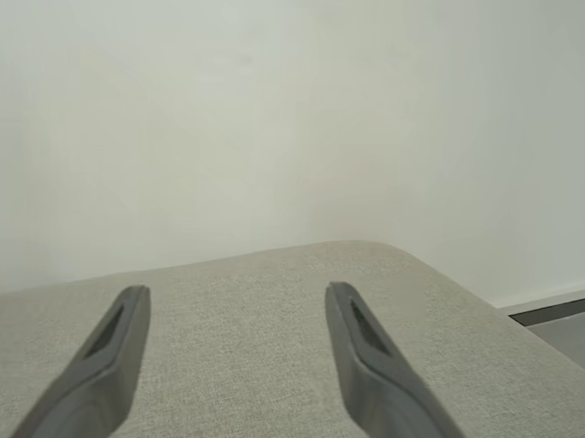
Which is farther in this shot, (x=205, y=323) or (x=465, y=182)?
(x=465, y=182)

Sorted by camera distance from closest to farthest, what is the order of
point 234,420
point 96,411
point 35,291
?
point 96,411
point 234,420
point 35,291

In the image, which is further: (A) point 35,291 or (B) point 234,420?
(A) point 35,291

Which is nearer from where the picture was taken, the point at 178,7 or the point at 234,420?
the point at 234,420

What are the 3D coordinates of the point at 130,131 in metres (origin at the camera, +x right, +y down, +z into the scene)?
(-0.210, -0.113, 0.578)

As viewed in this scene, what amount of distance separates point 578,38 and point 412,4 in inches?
11.10

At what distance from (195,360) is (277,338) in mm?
64

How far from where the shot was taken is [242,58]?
1.972 feet

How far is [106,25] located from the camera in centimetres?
54.3

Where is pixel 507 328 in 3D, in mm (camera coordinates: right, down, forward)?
(170, 87, 353)

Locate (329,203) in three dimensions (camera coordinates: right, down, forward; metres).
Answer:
(0.055, -0.022, 0.689)

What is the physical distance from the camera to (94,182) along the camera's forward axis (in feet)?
1.896

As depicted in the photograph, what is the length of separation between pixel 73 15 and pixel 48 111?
0.375ft

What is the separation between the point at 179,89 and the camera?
1.919 ft

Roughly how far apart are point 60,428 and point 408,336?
0.992ft

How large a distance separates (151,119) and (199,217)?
0.474 ft

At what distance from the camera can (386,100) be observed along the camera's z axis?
674 mm

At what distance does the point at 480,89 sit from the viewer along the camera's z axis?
71.3 centimetres

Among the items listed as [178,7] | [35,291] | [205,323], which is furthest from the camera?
[178,7]

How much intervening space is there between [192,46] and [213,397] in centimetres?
46.2

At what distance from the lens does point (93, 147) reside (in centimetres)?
56.9

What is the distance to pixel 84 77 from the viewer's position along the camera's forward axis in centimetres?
54.8

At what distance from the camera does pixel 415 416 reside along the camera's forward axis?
0.072 metres
